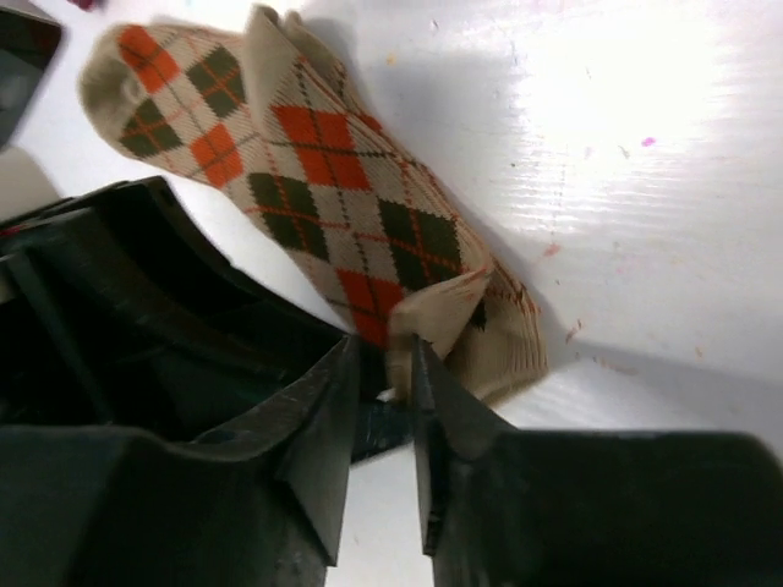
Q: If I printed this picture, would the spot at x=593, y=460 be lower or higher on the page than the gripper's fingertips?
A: lower
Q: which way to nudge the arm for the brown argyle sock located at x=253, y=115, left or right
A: left
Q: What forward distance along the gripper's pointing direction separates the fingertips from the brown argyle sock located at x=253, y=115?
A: 11.6 centimeters
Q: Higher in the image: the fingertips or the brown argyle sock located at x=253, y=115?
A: the brown argyle sock located at x=253, y=115
